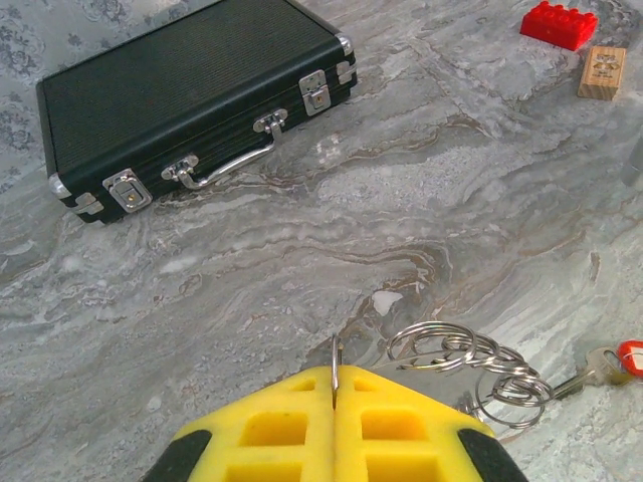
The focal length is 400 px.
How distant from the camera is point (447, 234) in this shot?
0.31 meters

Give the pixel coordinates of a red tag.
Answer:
(632, 357)

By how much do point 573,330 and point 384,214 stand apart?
0.519ft

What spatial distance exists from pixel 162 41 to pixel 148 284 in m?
0.27

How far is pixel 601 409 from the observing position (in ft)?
0.74

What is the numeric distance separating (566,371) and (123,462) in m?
0.29

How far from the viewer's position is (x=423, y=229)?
0.32 meters

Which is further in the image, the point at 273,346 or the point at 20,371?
the point at 20,371

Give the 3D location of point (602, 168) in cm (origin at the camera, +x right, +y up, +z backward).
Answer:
(22.5, 6.0, -31.8)

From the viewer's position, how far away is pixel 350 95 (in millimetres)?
425

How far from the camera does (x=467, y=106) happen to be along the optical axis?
0.38 metres

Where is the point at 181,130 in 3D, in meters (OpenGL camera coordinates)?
(-0.126, 0.097, -0.340)

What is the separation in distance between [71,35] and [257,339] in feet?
1.34

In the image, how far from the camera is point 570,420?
0.23 m

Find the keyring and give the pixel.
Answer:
(335, 353)

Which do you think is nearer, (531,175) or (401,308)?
(401,308)

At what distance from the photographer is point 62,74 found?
1.402ft

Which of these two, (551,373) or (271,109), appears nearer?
(551,373)

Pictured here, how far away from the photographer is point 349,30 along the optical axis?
1.631 ft
